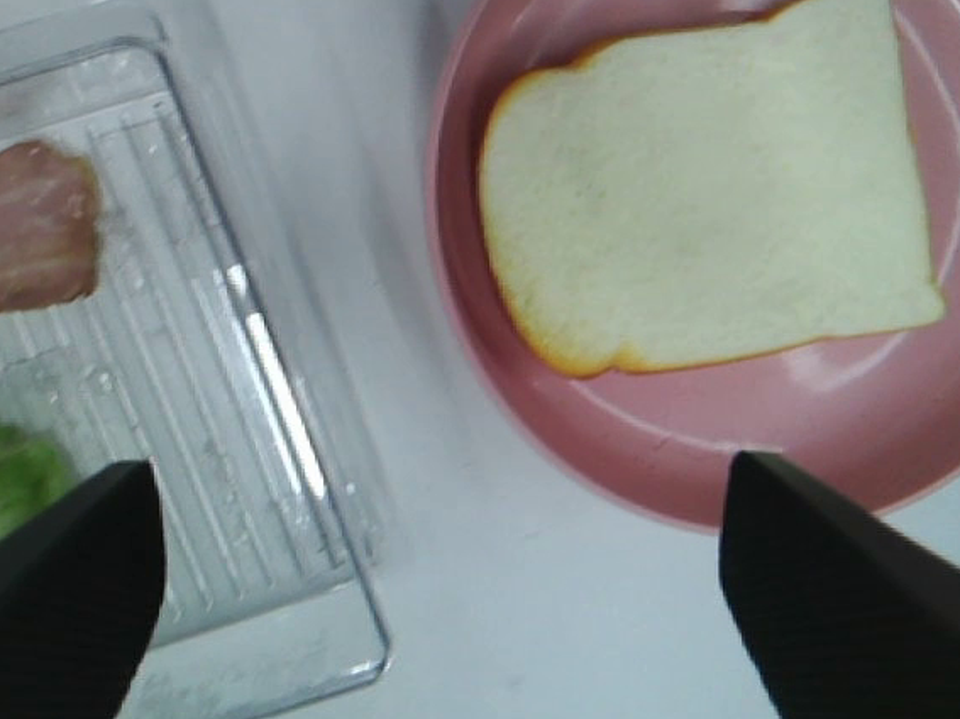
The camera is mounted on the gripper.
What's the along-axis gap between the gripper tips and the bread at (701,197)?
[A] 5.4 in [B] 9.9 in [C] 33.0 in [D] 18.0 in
[A] 5.4 in

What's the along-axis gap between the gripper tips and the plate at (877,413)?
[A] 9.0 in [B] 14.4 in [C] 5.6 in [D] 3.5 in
[C] 5.6 in

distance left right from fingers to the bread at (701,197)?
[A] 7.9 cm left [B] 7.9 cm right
[B] 7.9 cm right

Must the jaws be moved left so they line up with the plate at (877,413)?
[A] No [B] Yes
[A] No

